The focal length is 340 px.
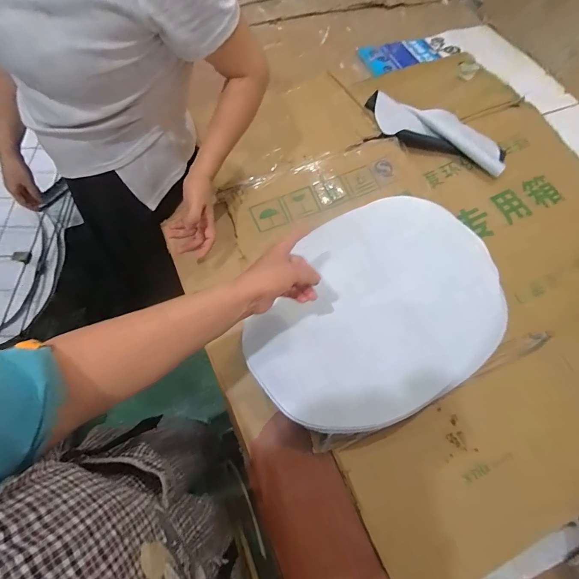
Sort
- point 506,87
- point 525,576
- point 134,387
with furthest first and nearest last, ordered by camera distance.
point 506,87 > point 525,576 > point 134,387

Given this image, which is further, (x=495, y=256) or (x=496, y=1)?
(x=496, y=1)

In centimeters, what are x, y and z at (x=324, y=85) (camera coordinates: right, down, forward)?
(9.1, -53.2, 88.9)

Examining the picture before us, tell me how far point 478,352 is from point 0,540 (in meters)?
0.584

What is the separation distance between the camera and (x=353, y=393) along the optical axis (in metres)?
0.559

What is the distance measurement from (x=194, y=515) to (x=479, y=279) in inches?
22.20

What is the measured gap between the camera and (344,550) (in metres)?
0.502

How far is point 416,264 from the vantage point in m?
0.604

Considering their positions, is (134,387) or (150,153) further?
(150,153)

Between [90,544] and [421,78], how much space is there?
1175mm

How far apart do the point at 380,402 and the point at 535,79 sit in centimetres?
107.1

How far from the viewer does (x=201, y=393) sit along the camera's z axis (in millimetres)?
1282

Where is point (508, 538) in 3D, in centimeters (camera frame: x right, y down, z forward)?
(30.3, 34.5, 47.1)

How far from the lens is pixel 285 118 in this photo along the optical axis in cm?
80.7

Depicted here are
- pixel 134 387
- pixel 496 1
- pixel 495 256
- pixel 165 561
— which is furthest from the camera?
pixel 496 1

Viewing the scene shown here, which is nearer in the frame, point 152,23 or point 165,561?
point 165,561

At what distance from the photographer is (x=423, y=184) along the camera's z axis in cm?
78.7

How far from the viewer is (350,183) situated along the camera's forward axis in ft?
2.529

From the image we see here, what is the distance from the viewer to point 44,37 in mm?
447

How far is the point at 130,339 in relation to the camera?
1.188 ft

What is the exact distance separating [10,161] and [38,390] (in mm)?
688

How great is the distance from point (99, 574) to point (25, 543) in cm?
5.3

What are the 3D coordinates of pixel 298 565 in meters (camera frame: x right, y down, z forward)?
(0.014, 0.411, 0.507)
